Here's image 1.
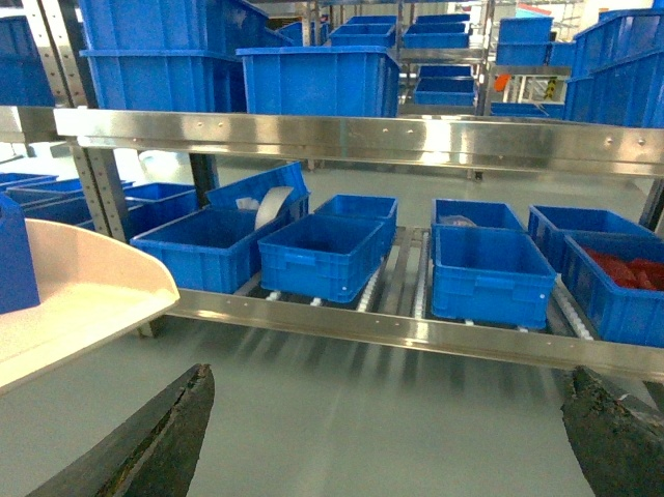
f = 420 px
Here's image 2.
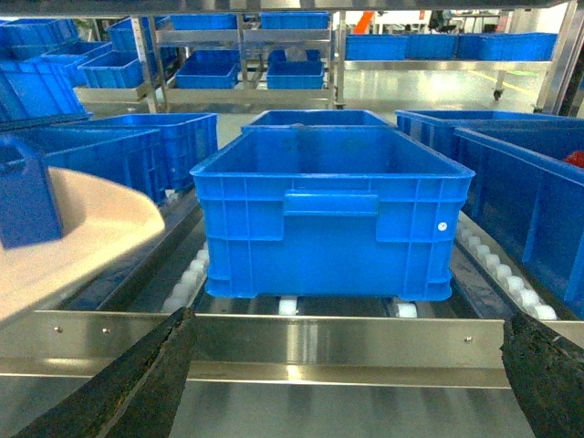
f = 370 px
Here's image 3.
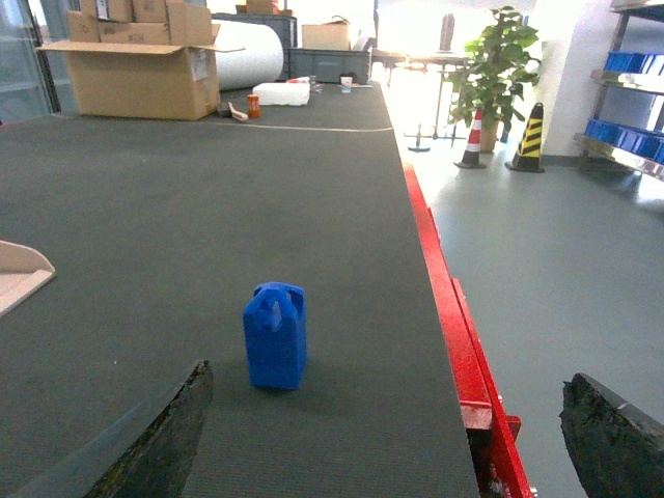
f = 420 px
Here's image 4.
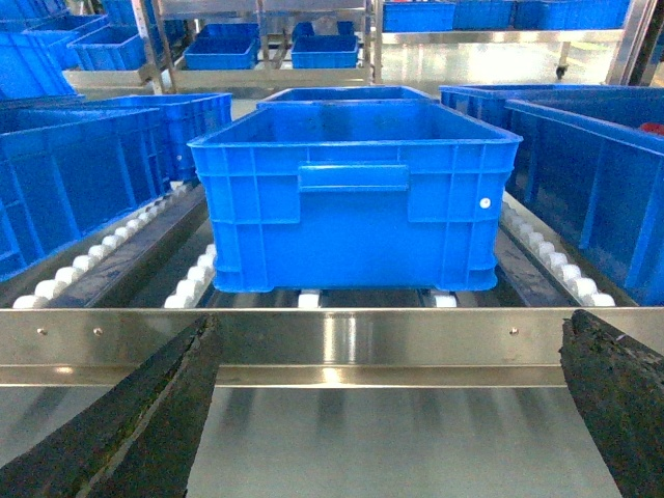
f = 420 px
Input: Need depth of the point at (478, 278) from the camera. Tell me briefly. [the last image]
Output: 17.5 inches.
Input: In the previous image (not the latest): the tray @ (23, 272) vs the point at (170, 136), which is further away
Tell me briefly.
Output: the point at (170, 136)
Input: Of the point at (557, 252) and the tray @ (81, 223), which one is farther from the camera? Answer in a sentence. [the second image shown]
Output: The point at (557, 252) is farther.
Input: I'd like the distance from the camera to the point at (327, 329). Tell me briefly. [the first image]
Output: Maybe 49.1 inches.
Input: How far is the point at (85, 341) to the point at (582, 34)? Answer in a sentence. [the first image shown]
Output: I'd say 63.5 inches.
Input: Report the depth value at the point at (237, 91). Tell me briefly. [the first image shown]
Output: Roughly 46.6 inches from the viewpoint.
